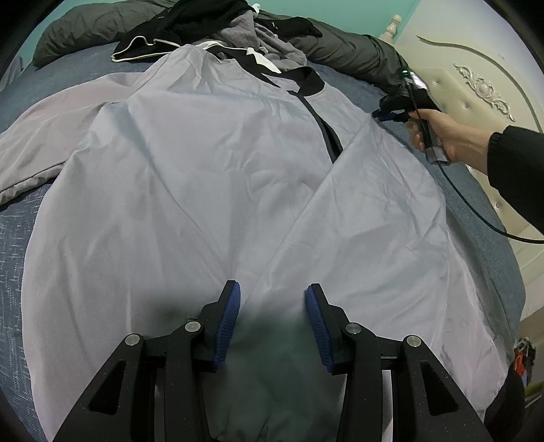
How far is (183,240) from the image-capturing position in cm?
9.9

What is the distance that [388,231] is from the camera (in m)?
0.17

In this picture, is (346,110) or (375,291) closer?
(375,291)

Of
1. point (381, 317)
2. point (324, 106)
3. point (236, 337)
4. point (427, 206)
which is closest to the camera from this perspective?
point (236, 337)

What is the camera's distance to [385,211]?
180 mm

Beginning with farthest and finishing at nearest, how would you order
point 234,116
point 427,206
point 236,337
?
point 427,206 > point 234,116 > point 236,337

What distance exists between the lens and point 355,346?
0.214ft

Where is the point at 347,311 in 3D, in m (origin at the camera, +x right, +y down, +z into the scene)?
(0.047, 0.049, 0.120)

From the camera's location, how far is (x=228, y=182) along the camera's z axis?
0.417 feet

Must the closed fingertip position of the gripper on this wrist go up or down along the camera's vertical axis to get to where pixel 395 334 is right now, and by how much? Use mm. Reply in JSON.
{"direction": "down", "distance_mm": 38}

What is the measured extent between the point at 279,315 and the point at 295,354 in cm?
2.4

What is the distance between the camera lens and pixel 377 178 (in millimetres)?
208

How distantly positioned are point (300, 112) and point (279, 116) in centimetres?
4.9

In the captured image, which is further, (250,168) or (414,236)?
(414,236)

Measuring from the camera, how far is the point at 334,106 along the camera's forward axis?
12.15 inches

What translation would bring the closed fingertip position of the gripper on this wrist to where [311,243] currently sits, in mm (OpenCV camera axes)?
(25, -28, 3)

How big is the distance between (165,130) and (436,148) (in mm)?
364

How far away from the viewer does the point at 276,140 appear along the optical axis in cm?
17.2

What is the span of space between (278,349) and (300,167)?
0.14 m

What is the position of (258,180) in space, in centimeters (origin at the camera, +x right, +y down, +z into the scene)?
(-1.0, -3.6, 14.0)

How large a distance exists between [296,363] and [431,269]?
6.17 inches

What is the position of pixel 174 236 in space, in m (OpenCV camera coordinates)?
(-0.049, 0.002, 0.097)

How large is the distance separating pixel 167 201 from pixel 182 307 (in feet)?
0.18

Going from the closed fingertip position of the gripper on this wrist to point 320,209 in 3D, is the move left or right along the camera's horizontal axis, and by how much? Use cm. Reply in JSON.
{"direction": "right", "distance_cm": 3.5}

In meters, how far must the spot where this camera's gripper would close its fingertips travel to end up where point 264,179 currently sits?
0.07

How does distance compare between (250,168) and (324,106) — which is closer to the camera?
(250,168)

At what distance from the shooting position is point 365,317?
0.395 feet
